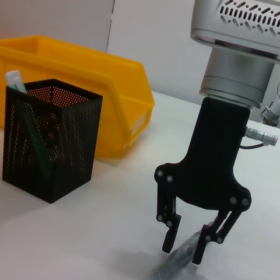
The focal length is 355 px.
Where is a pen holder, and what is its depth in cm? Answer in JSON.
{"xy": [51, 140], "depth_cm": 35.9}
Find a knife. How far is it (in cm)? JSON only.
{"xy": [179, 259], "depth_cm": 33.4}
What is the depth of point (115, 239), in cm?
35.6
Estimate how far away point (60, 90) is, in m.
0.424
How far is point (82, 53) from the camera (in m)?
0.581
